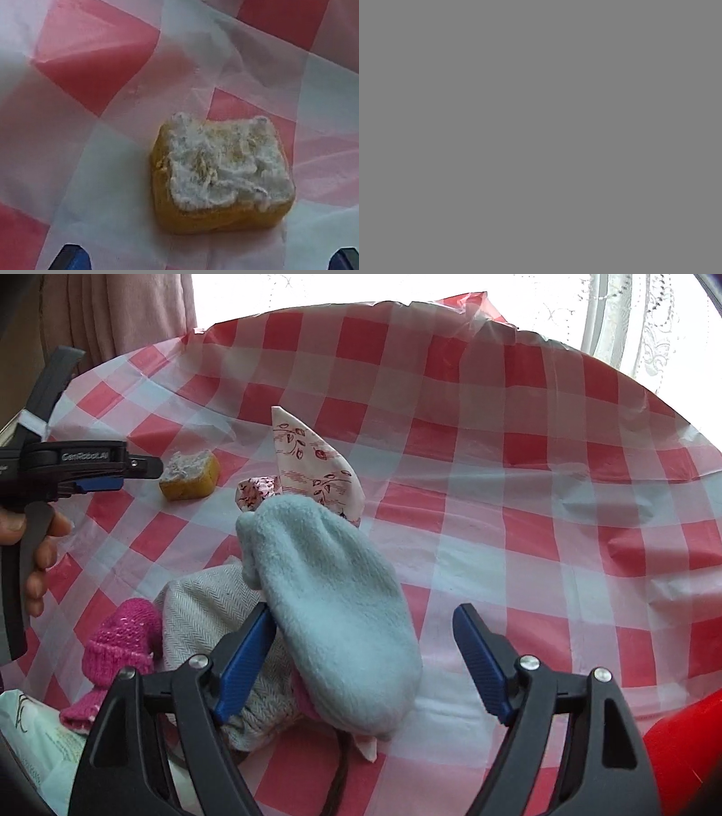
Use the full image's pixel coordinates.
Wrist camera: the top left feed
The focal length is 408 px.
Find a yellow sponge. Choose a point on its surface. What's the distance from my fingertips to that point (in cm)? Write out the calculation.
Where the fingertips would meet: at (206, 251), depth: about 13.1 cm
Yellow sponge: at (221, 174), depth: about 18.1 cm
Ahead = object depth - fingertip depth = 18.1 - 13.1 = 5.0 cm
Right of the fingertips: about 0.7 cm
Down from the fingertips: about -2.2 cm
Distance = sqrt(ahead^2 + right^2 + down^2) = sqrt(5.0^2 + 0.7^2 + (-2.2)^2) = 5.5 cm
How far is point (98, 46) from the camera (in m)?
0.17
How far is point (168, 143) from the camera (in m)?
0.18
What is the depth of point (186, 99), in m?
0.23
